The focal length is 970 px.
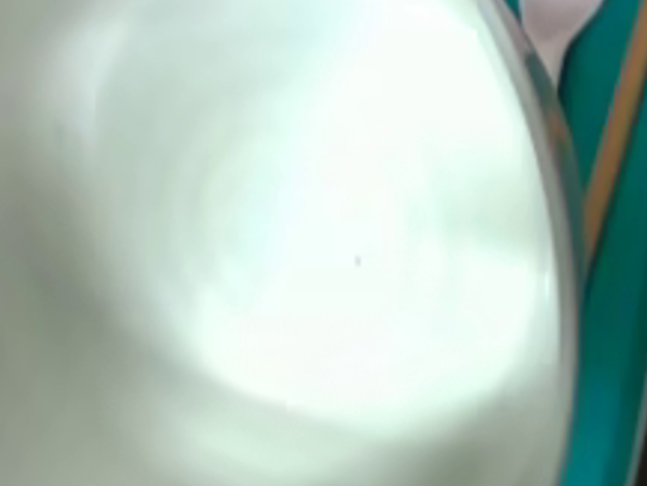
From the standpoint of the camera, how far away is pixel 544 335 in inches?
4.98

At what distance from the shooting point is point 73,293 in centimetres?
17.2

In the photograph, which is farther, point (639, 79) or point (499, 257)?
point (639, 79)

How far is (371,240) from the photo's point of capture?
0.463 ft

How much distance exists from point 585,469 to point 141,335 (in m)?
0.16

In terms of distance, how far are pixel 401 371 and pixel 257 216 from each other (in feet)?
0.11

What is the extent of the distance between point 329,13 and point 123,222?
53 mm

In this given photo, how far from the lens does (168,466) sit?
0.16m

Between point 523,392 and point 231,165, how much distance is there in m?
0.06

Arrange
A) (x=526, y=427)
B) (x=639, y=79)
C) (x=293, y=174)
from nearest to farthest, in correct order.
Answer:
(x=526, y=427)
(x=293, y=174)
(x=639, y=79)

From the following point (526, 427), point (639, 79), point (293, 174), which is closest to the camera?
point (526, 427)

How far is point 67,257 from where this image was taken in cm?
17.1

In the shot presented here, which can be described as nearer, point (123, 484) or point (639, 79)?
point (123, 484)

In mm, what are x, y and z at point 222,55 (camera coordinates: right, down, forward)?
(-14, -28, 149)

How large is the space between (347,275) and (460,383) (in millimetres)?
23

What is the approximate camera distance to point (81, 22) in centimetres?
15.7

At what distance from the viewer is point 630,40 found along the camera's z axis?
0.831ft

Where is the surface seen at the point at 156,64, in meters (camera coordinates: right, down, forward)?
(-0.025, -0.027, 0.155)

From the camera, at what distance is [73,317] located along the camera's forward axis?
17.2 cm

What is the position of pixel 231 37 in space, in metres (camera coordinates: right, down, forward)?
(-0.013, -0.030, 0.147)

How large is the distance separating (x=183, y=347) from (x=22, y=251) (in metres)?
0.03

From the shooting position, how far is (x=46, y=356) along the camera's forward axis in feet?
0.56
